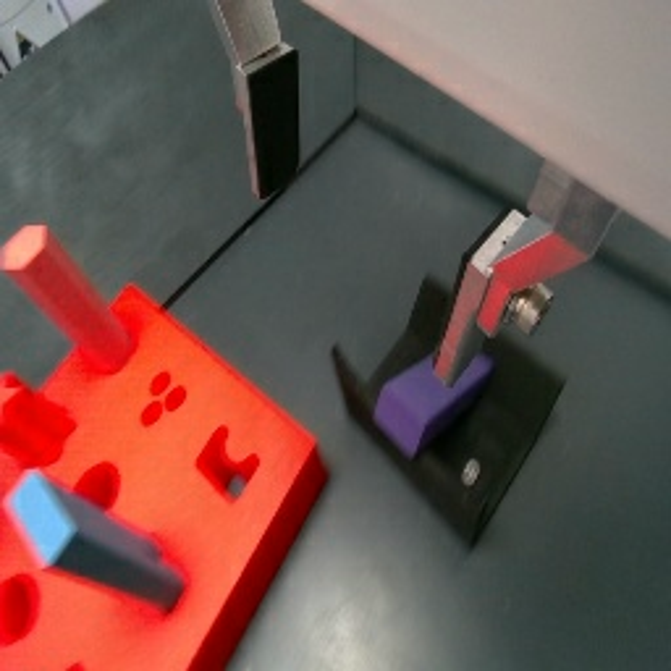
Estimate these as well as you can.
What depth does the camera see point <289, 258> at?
~429 mm
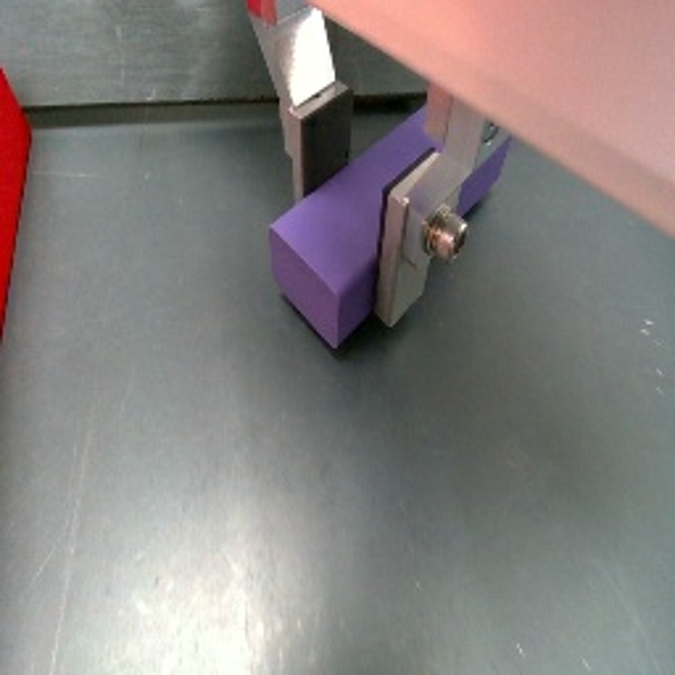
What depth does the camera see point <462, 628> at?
~105 mm
